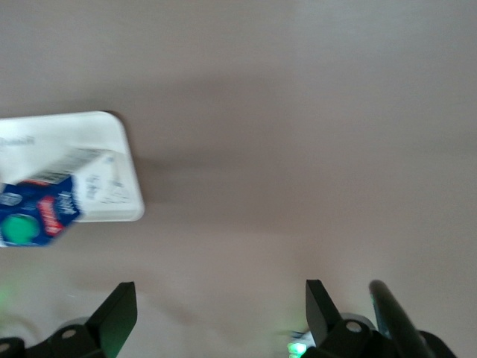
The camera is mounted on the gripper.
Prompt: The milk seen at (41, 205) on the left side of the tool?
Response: yes

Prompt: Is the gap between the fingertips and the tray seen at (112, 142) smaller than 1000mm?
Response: yes

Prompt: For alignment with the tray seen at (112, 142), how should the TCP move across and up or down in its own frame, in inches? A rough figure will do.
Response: Move the gripper 8in left and 3in up.

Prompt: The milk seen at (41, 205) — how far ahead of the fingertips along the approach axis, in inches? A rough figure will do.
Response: I'd say 9in.

